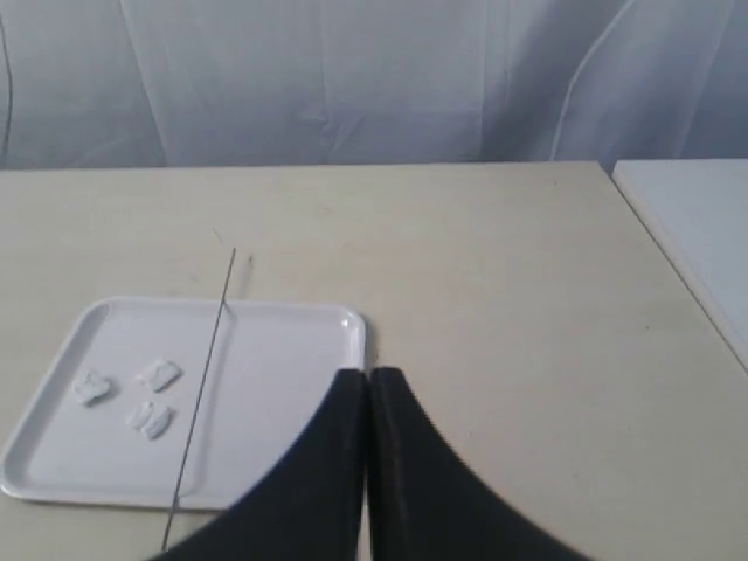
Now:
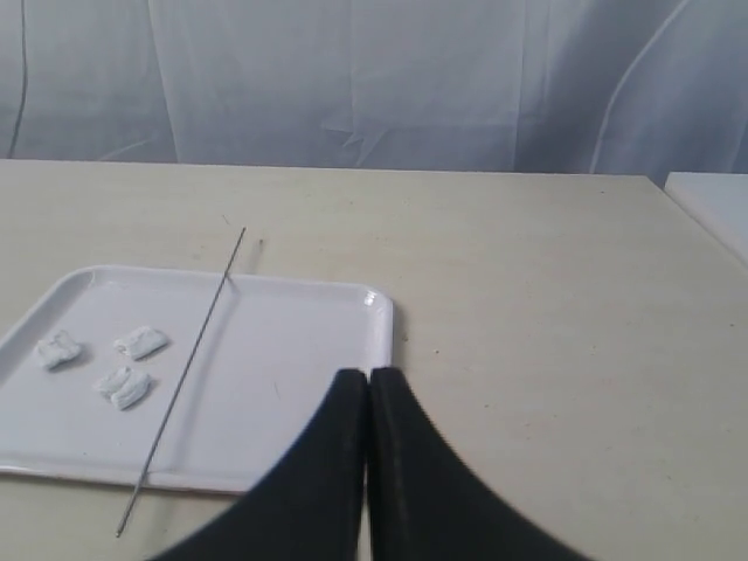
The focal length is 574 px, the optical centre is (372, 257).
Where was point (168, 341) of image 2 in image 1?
[181, 372]
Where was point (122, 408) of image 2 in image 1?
[150, 438]
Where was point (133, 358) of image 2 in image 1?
[153, 390]
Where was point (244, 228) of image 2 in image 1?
[235, 249]
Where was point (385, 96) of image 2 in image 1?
[357, 88]
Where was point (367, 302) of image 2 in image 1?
[344, 323]
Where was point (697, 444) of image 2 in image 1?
[602, 446]
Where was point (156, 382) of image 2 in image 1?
[175, 413]
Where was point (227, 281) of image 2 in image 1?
[224, 307]
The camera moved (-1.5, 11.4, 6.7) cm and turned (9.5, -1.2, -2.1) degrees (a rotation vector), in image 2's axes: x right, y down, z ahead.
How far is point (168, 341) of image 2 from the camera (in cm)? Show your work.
In image 1: (181, 372)
Lens distortion: small
With the camera's turn undone = (181, 372) rotated by (-9.5, 1.2, 2.1) degrees = (179, 467)
Shift in y = 467 − 341 = 126 px
Pixels from centre = 467 − 257 = 210 px
Depth = (focal length × move down − pixels from centre × move ahead) ÷ shift = (574 × 11.4 − 210 × 6.7) ÷ 126 = (6543.6 − 1407) ÷ 126 = 5136.6 ÷ 126 = 40.8 cm
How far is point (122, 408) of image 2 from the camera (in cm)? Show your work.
In image 1: (150, 438)
Lens distortion: small
With the camera's turn undone = (150, 438) rotated by (-9.5, 1.2, 2.1) degrees = (140, 539)
Shift in y = 539 − 408 = 131 px
Pixels from centre = 539 − 257 = 282 px
Depth = (focal length × move down − pixels from centre × move ahead) ÷ shift = (574 × 11.4 − 282 × 6.7) ÷ 131 = (6543.6 − 1889.4) ÷ 131 = 4654.2 ÷ 131 = 35.5 cm
